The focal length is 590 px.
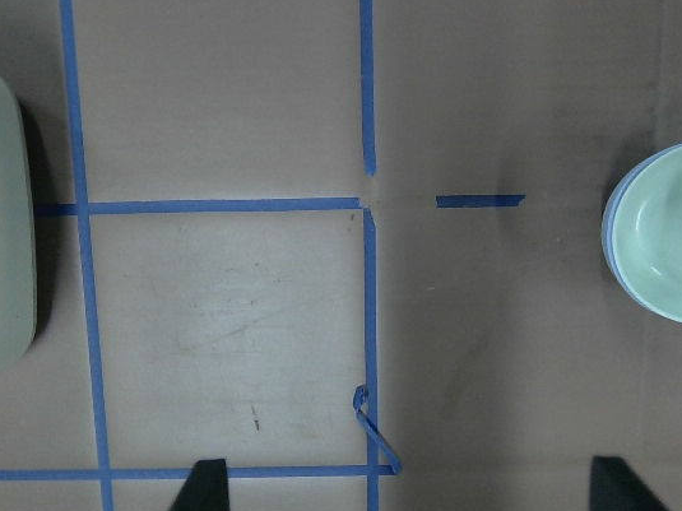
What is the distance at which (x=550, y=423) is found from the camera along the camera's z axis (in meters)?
0.513

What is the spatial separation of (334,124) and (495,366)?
9.76 inches

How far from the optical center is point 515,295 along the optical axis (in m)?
0.497

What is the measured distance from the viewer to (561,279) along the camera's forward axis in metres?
0.493

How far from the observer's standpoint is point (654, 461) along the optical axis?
51.4cm

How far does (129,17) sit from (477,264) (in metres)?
0.346

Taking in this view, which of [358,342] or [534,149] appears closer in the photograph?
[534,149]

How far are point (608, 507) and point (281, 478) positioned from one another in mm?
440

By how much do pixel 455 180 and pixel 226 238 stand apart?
0.198 meters

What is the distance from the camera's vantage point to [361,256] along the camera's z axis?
49.7 cm

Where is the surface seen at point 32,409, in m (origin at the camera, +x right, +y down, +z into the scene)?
(-0.271, 0.136, 0.532)

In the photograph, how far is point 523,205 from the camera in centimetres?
48.5

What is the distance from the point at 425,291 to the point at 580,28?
24.6cm

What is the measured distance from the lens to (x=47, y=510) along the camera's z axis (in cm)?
54.7

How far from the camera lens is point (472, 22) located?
18.24 inches

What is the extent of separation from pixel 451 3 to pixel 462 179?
0.139 meters

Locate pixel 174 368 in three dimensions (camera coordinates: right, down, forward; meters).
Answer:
(-0.145, 0.098, 0.520)

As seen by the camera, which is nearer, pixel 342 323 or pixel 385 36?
pixel 385 36

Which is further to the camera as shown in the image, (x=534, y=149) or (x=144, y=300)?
(x=144, y=300)

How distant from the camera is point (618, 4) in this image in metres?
0.456

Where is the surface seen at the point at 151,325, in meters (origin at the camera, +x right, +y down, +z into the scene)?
(-0.163, 0.060, 0.515)
